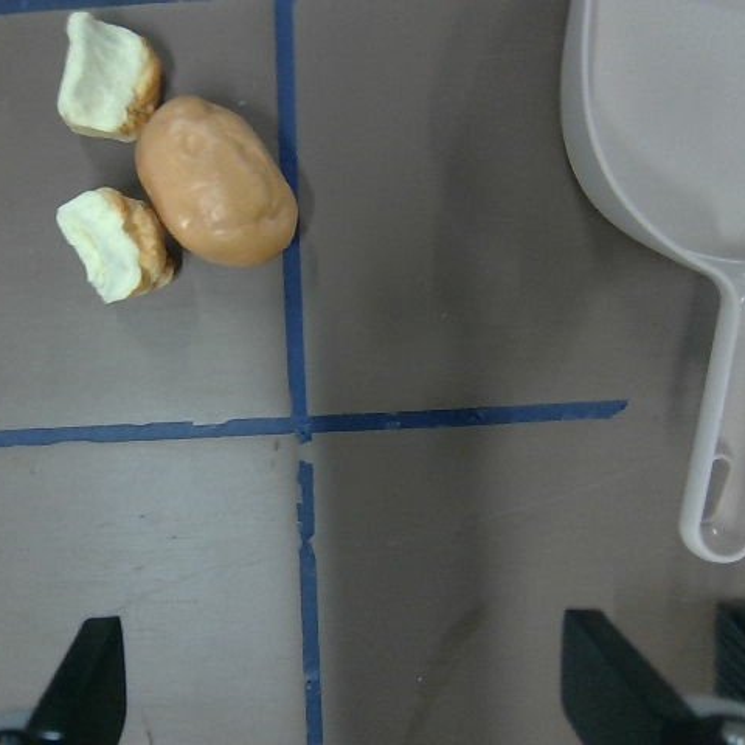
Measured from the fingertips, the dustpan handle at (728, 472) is 27 cm away.
